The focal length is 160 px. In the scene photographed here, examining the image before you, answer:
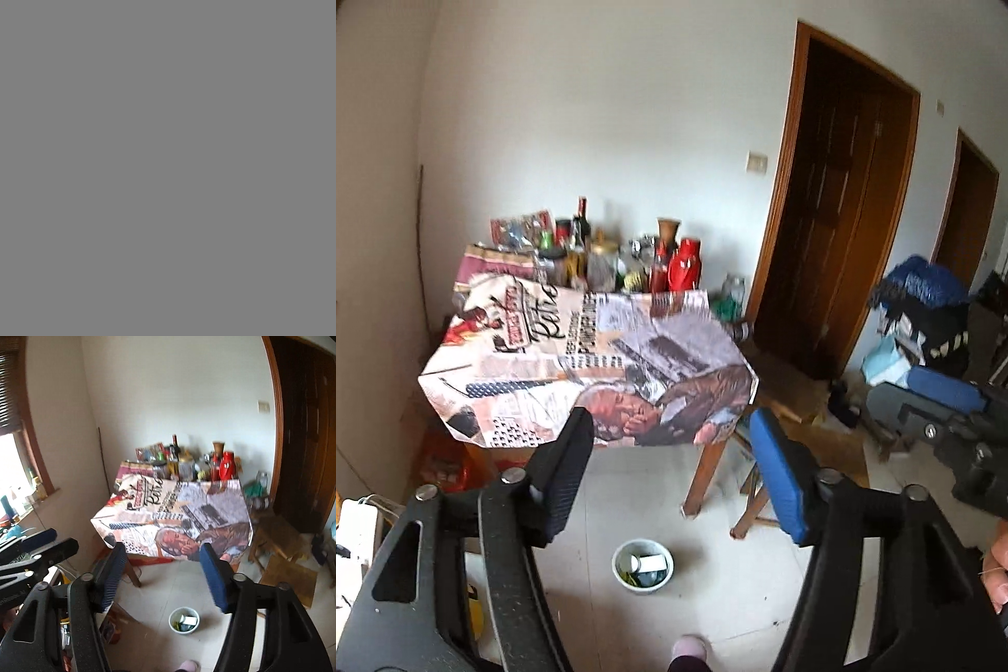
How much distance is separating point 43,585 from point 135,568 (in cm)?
137.7

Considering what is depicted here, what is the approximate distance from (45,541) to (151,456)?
46.15 inches

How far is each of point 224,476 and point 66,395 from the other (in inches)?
51.11

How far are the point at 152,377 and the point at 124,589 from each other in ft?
5.522

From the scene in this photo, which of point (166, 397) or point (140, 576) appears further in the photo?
point (140, 576)

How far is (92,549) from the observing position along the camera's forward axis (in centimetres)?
129.1

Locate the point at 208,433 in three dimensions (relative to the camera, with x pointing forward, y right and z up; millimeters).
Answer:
(1071, 306, 516)

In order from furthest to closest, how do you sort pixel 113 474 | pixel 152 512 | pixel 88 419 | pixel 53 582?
pixel 113 474, pixel 88 419, pixel 152 512, pixel 53 582

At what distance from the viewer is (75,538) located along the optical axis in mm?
1087

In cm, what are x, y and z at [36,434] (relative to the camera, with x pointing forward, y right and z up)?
(68.5, -83.6, 45.1)

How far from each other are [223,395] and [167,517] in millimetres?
933

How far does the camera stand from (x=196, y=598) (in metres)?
1.006

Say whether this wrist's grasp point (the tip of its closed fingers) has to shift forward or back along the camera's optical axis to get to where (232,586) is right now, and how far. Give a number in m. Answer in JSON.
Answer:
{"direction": "back", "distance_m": 0.059}

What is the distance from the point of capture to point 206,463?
1.121m

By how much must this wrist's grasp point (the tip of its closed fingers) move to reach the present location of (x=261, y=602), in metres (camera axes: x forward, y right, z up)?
(-0.069, 0.053, -0.010)

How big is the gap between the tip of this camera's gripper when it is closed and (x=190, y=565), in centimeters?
126.3

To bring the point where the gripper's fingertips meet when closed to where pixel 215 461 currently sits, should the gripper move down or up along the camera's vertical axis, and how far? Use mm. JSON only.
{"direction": "up", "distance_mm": 294}

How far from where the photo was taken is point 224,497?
78.7cm

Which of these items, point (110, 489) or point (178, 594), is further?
point (110, 489)

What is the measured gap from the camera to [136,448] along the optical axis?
1.259 m

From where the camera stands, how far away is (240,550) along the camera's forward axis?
0.597m

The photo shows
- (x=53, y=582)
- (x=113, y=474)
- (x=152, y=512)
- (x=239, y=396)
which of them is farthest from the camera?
(x=113, y=474)

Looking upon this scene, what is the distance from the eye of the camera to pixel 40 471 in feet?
2.520

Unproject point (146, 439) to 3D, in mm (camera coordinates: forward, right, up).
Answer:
(1204, -170, 524)

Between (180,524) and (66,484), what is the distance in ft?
2.951

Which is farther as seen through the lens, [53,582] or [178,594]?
[178,594]

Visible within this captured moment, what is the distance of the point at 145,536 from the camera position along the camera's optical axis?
70.2 centimetres
